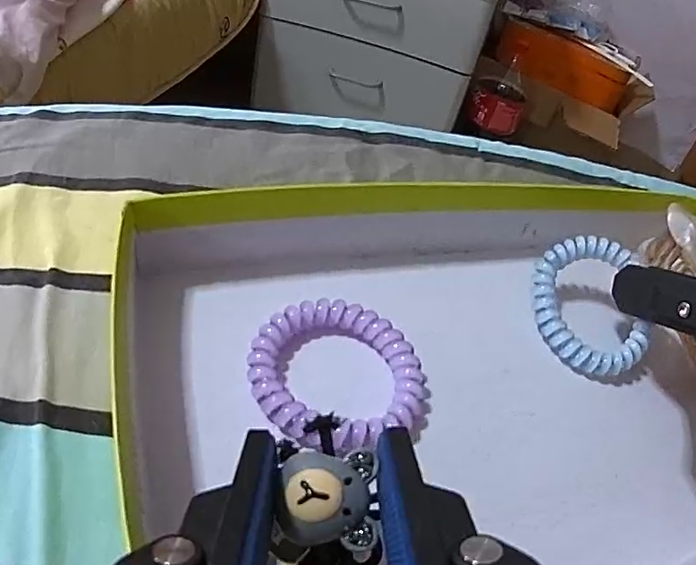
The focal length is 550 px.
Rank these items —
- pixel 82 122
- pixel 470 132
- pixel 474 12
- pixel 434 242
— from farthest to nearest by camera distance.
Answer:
pixel 470 132 → pixel 474 12 → pixel 82 122 → pixel 434 242

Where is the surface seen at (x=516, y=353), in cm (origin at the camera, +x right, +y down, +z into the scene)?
(6.0, 2.5, 18.8)

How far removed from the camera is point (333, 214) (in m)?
0.19

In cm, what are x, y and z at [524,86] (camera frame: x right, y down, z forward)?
(36.5, -40.4, 104.2)

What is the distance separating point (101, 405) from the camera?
0.15 m

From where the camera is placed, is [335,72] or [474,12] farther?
[335,72]

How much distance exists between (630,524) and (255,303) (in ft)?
0.48

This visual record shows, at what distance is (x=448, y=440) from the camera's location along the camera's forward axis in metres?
0.16

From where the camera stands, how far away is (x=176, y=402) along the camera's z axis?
0.15 meters

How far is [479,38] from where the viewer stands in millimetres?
818

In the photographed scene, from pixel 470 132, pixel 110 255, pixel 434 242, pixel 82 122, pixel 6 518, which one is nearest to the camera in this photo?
pixel 6 518

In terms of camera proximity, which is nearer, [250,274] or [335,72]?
[250,274]

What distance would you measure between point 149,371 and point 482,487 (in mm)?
104

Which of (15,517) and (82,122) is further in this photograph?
(82,122)

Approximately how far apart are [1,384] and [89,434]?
0.04 m

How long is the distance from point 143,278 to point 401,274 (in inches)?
3.59

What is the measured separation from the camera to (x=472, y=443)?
0.16 m

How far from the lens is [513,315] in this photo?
20.1 centimetres

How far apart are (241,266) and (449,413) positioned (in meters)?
0.09

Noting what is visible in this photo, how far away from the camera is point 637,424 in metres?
0.18

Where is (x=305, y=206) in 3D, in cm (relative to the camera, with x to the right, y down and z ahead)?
(-1.4, -2.5, 18.1)

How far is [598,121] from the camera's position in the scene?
102.5 centimetres

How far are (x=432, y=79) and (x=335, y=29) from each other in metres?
0.19
